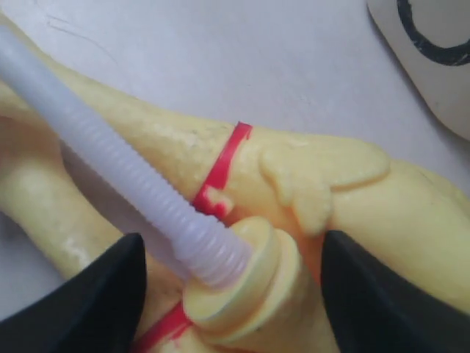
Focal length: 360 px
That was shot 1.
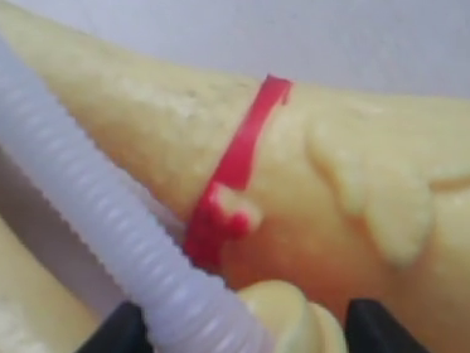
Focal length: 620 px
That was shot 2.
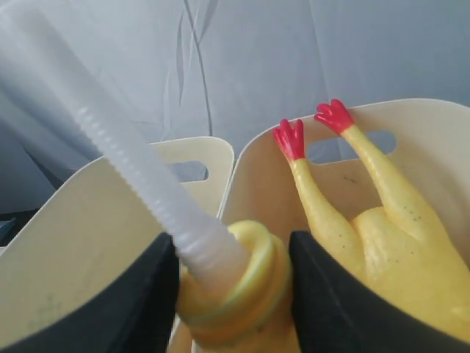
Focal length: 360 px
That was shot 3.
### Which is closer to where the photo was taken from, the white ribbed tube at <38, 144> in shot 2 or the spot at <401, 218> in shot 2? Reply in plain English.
It looks like the white ribbed tube at <38, 144> in shot 2 is nearer.

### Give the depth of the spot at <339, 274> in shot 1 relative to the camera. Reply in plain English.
The spot at <339, 274> in shot 1 sits about 10.1cm away.

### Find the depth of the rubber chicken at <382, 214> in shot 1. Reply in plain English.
The depth is 12.5cm.

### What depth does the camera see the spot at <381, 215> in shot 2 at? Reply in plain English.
Roughly 12.1cm.

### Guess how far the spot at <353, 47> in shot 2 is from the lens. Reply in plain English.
About 21.9cm.

